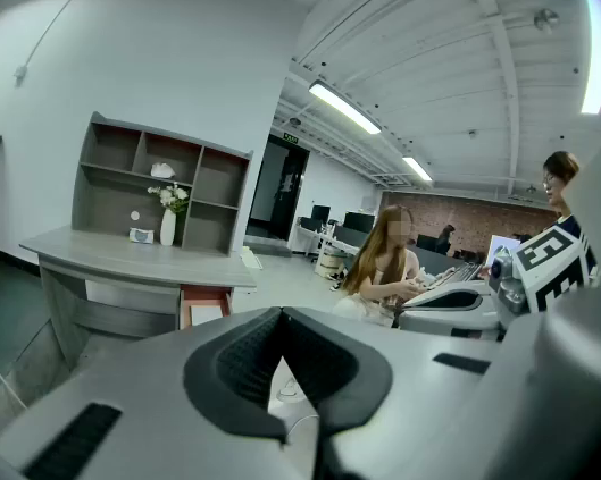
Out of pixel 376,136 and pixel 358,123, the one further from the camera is pixel 376,136.
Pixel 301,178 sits 3.83 meters from the camera.
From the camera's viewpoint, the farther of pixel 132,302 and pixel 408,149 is pixel 408,149.
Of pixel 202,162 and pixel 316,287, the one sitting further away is pixel 316,287.
